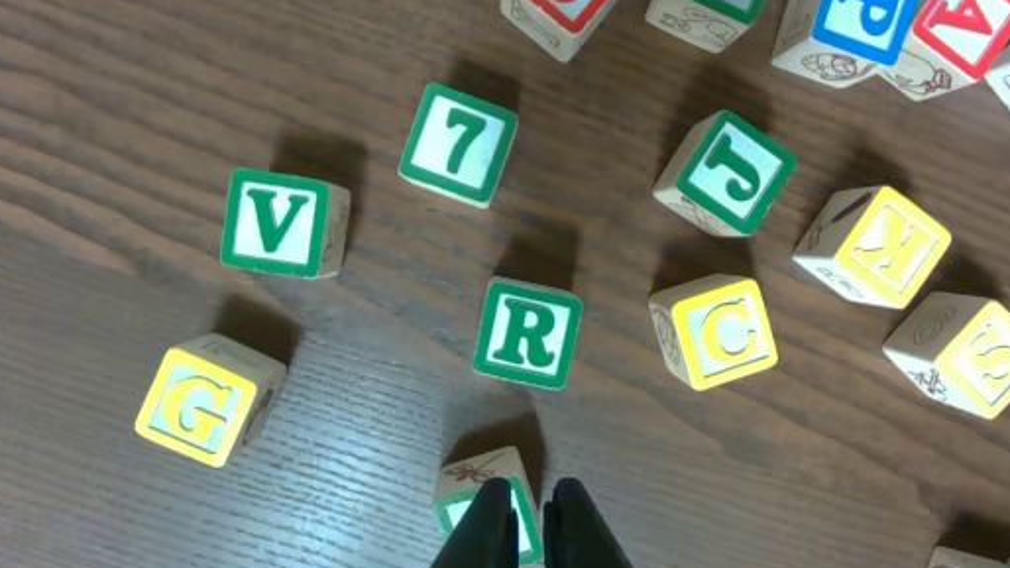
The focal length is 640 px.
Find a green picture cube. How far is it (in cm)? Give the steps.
Location: (287, 217)
Edge pixels: (227, 216), (344, 233)
Apparent size = √((344 − 227)² + (233 − 216)²) = 118 px
Actual size ≈ 3.5 cm
Distance from the camera = focal length × actual size ÷ apparent size = 640 × 3.5 ÷ 118 = 19.0 cm
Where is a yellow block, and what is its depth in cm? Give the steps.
Location: (720, 317)
Edge pixels: (710, 291), (739, 378)
Apparent size = √((739 − 710)² + (378 − 291)²) = 92 px
Actual size ≈ 3.0 cm
Distance from the camera = focal length × actual size ÷ apparent size = 640 × 3.0 ÷ 92 = 20.9 cm
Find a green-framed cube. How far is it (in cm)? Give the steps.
Location: (462, 138)
Edge pixels: (442, 192), (476, 98)
Apparent size = √((476 − 442)² + (192 − 98)²) = 100 px
Actual size ≈ 3.0 cm
Distance from the camera = focal length × actual size ÷ apparent size = 640 × 3.0 ÷ 100 = 19.2 cm
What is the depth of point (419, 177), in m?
0.194
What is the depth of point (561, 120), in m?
0.225
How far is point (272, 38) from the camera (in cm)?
21.8
